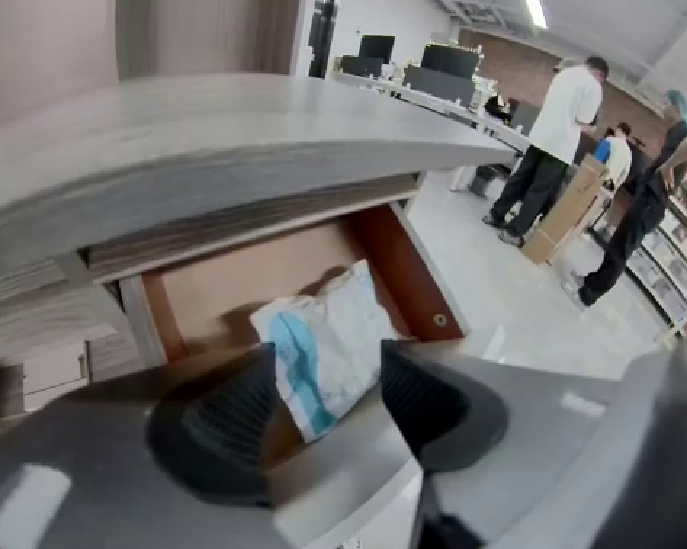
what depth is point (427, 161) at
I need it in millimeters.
67 mm.
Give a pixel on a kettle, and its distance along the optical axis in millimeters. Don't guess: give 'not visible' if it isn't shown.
not visible
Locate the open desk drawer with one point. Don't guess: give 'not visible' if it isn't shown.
(224, 282)
